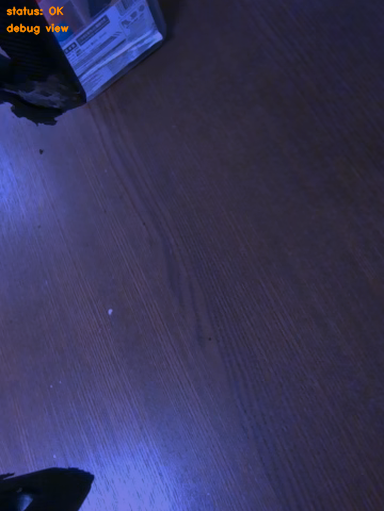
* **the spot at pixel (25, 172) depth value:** 35.5 cm
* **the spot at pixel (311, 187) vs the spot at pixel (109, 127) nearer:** the spot at pixel (311, 187)
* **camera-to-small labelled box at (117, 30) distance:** 30.1 cm
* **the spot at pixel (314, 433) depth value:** 23.9 cm
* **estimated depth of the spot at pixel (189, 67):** 32.7 cm
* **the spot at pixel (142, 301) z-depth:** 29.4 cm
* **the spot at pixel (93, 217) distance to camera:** 32.3 cm
